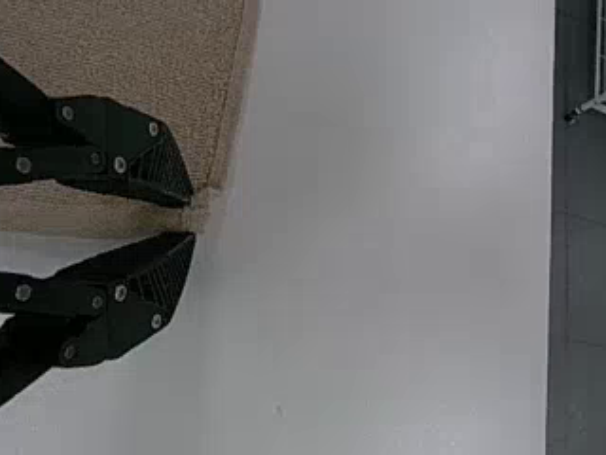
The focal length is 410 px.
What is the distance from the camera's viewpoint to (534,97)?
280mm

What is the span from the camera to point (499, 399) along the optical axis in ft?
0.753

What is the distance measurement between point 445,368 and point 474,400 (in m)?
0.025

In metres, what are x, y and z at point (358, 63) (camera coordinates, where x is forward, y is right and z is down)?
(0.251, 0.035, -0.101)

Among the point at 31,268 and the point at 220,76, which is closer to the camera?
the point at 31,268

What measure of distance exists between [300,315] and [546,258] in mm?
167

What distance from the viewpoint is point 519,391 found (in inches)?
9.18

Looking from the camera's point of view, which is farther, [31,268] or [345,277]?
[345,277]

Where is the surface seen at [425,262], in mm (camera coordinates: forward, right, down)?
(235, 71, 20)

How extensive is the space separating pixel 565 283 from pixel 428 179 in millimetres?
1247

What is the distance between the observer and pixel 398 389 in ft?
0.712

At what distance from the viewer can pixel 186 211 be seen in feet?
0.686

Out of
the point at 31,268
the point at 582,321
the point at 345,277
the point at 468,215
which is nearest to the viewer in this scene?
the point at 31,268

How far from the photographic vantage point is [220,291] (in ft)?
0.679

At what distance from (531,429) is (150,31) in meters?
0.310

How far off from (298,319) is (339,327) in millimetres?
23

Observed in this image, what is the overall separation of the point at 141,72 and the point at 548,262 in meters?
0.267

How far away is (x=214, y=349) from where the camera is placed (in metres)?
0.201

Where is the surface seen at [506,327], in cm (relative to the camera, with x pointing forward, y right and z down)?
(24.0, 12.3, 6.0)

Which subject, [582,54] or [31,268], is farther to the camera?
[582,54]

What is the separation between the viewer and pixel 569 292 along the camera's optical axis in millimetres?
1223

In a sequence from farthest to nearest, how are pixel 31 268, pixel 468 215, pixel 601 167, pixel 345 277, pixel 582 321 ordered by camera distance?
pixel 601 167, pixel 582 321, pixel 468 215, pixel 345 277, pixel 31 268

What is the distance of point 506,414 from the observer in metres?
0.229
